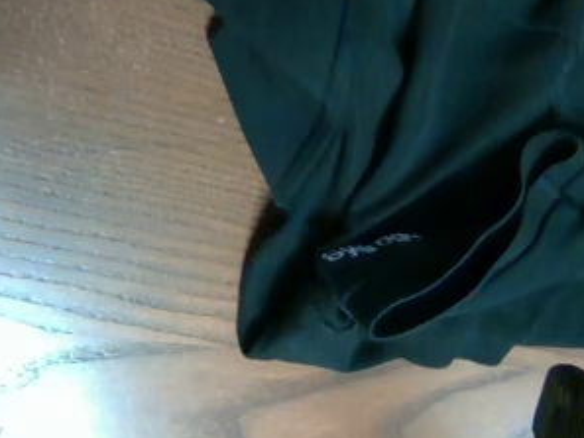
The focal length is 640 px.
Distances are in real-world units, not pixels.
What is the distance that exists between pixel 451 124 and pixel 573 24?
7.4 centimetres

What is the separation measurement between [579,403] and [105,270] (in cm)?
19.9

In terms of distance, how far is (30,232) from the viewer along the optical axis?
0.237 metres

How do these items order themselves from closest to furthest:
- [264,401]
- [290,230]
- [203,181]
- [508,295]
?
[203,181], [290,230], [264,401], [508,295]

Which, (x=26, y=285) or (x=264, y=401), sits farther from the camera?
(x=264, y=401)

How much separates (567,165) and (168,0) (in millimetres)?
209

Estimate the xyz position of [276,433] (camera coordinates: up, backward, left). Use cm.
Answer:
(-10.3, -31.8, 0.9)

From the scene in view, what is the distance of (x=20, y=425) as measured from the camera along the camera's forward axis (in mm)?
257

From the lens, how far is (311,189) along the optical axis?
0.284m

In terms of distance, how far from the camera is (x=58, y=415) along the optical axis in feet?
0.864

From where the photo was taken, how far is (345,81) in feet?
0.884

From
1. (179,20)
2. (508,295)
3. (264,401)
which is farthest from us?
(508,295)

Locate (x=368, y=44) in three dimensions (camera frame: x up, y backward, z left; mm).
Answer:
(73, -268, -31)

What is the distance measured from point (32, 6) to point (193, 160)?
8.5cm

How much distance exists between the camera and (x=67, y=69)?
8.88 inches

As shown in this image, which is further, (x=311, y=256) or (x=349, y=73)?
(x=311, y=256)

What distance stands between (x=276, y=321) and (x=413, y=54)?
134 mm

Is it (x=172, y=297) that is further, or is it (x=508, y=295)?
(x=508, y=295)

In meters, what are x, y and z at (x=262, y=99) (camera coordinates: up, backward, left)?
(0.050, -0.262, 0.013)

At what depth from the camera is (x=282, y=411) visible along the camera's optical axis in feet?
1.035

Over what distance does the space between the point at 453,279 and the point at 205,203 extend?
4.70 inches

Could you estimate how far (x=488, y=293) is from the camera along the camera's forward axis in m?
0.325

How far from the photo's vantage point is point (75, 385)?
0.263 metres
